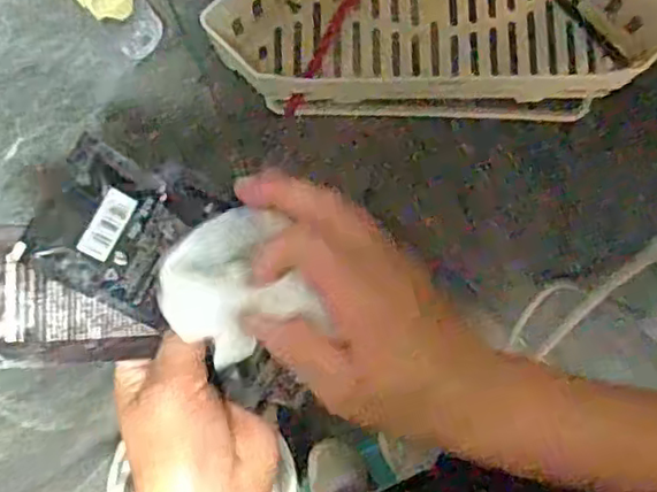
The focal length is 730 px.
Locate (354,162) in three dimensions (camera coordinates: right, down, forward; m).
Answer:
(0.021, -0.065, 0.567)

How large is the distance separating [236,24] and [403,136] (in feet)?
0.498

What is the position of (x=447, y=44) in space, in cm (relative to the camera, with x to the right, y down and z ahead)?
(9.2, -15.7, 56.5)

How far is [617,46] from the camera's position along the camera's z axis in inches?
22.03

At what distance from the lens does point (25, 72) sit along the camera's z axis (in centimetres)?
41.7

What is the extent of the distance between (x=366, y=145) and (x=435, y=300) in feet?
0.430

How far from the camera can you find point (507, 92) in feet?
1.854

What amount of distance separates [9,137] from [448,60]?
0.319 m

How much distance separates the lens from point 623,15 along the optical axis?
1.798ft

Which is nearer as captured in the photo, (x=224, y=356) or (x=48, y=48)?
(x=224, y=356)

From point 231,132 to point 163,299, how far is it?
0.235 m

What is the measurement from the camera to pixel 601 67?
0.558 metres

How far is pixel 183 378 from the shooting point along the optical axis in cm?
33.7

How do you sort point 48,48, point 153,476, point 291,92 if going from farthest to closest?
point 291,92 → point 48,48 → point 153,476

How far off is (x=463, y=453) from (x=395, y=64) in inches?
12.62

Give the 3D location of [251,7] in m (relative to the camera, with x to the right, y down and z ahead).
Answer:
(-0.058, -0.180, 0.550)

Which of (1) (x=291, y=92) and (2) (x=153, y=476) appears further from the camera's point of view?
(1) (x=291, y=92)

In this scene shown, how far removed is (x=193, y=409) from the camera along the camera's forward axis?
332mm

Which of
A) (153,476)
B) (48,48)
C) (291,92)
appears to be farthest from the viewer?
(291,92)

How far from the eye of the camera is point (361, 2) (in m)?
0.566

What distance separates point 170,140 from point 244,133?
0.054m

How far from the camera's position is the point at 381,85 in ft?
1.840
